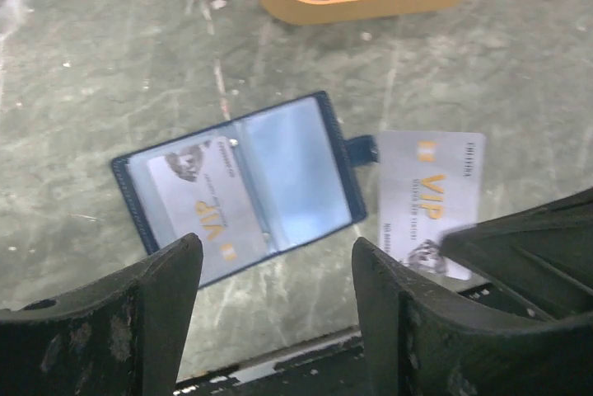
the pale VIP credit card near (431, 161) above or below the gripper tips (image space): above
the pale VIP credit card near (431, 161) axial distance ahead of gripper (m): 0.057
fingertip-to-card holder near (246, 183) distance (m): 0.104
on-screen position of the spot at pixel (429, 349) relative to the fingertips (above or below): below
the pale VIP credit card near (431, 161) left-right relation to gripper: right
